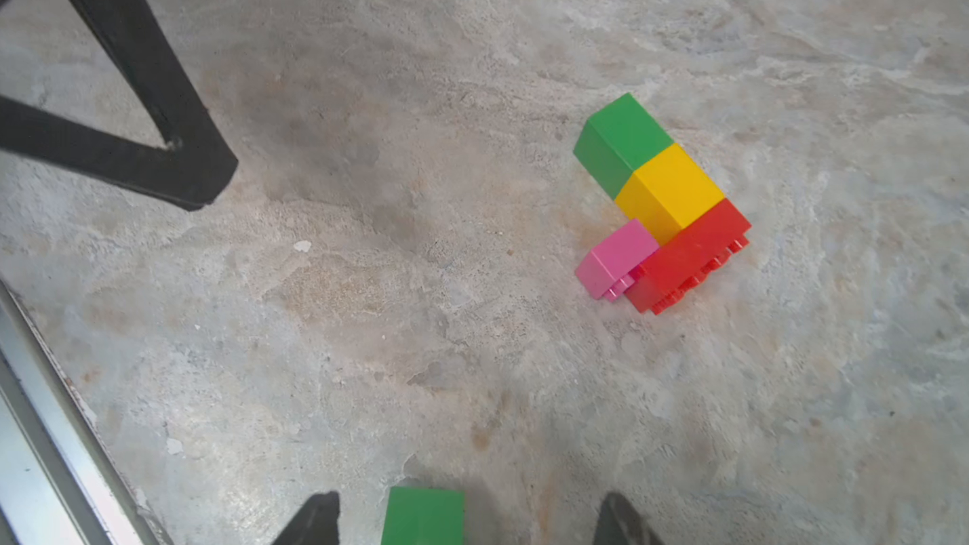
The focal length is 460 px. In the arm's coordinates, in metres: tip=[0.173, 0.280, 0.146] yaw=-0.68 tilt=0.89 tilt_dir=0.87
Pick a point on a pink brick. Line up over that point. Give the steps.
Pink brick: pixel (625, 249)
Going straight down, the gripper lands at: (461, 490)
Offset right in the picture ≈ 0.083 m
Offset up in the picture ≈ 0.103 m
Picture right, in the arm's axes = (cos(yaw), sin(yaw)) = (cos(-0.68), sin(-0.68)) = (0.778, -0.629)
Picture up, in the arm's axes = (-sin(yaw), cos(yaw)) = (0.629, 0.778)
Move = offset right × picture right + offset up × picture up = 0.083 × (0.778, -0.629) + 0.103 × (0.629, 0.778) = (0.129, 0.028) m
Target = tip + move = (0.173, 0.280) + (0.129, 0.028) = (0.302, 0.308) m
Distance to move = √(0.129² + 0.028²) = 0.132 m
Lined up before moving (within 0.02 m)? 0.132 ≥ 0.02, so no
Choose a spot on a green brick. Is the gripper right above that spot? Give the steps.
Green brick: pixel (620, 139)
Going straight down, the gripper lands at: (461, 490)
Offset right in the picture ≈ 0.088 m
Offset up in the picture ≈ 0.165 m
Picture right, in the arm's axes = (cos(yaw), sin(yaw)) = (cos(-0.68), sin(-0.68)) = (0.778, -0.629)
Picture up, in the arm's axes = (-sin(yaw), cos(yaw)) = (0.629, 0.778)
Move = offset right × picture right + offset up × picture up = 0.088 × (0.778, -0.629) + 0.165 × (0.629, 0.778) = (0.172, 0.073) m
Target = tip + move = (0.173, 0.280) + (0.172, 0.073) = (0.345, 0.353) m
Distance to move = √(0.172² + 0.073²) = 0.187 m
Lined up (within 0.02 m)? 0.187 ≥ 0.02, so no
